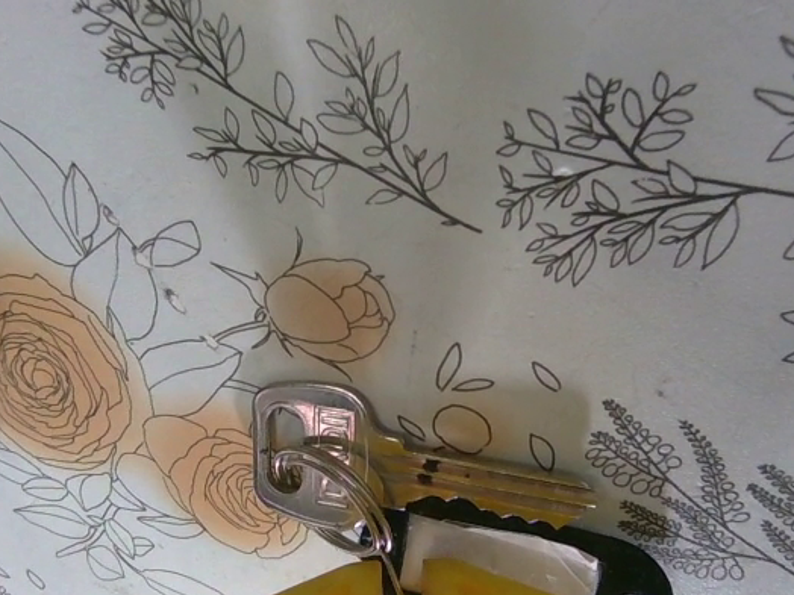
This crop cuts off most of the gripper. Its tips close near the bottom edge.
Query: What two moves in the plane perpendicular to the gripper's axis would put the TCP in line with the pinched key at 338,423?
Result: 10 mm left, then 24 mm up.
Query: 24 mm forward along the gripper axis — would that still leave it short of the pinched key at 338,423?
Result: No.
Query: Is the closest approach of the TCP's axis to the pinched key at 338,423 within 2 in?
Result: Yes.
